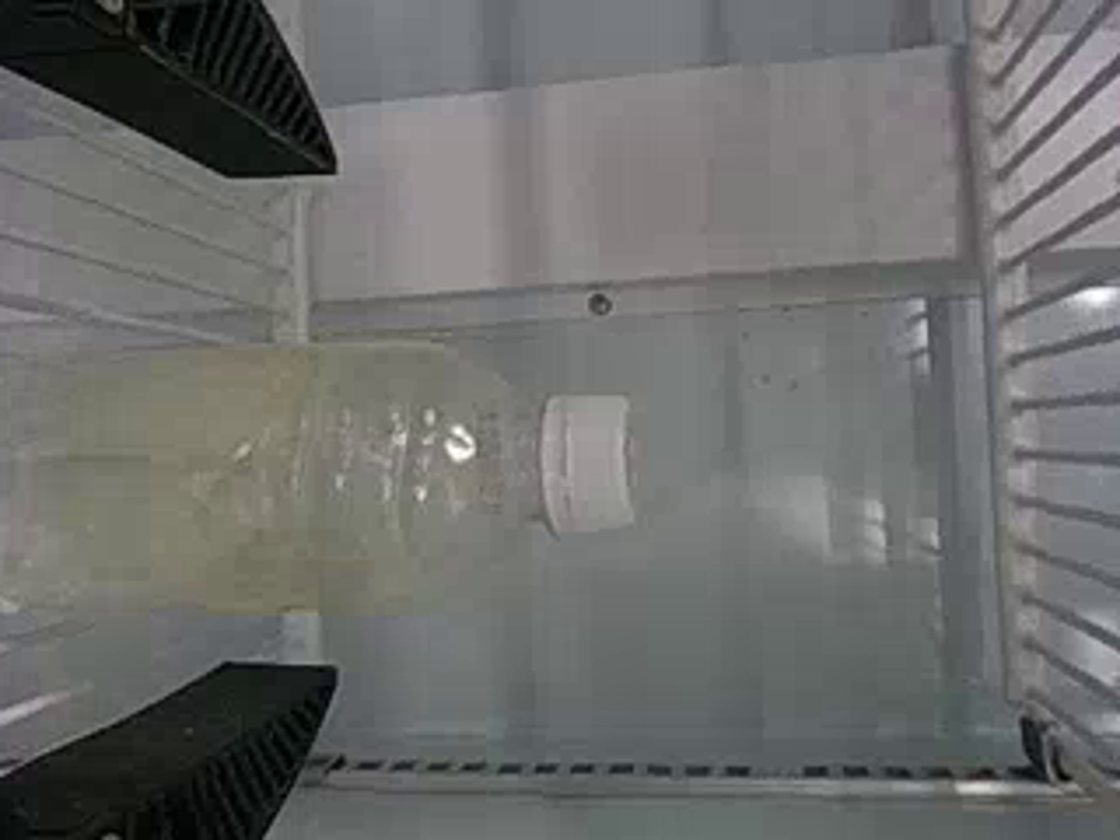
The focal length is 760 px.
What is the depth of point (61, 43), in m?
0.113
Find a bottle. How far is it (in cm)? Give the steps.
Pixel: (239, 481)
Endpoints: (311, 348), (311, 607)
Size in pixels = 607 - 348 = 259 px
Real size ≈ 5.8 cm
Depth = focal length · real size / size in pixels = 760 · 5.8 / 259 = 17.0 cm
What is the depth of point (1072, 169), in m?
0.218
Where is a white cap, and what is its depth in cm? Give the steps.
Pixel: (582, 425)
Endpoints: (583, 396), (587, 529)
Size in pixels = √((587 - 583)² + (529 - 396)²) = 133 px
Real size ≈ 2.9 cm
Depth = focal length · real size / size in pixels = 760 · 2.9 / 133 = 16.6 cm
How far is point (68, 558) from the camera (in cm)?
16.5
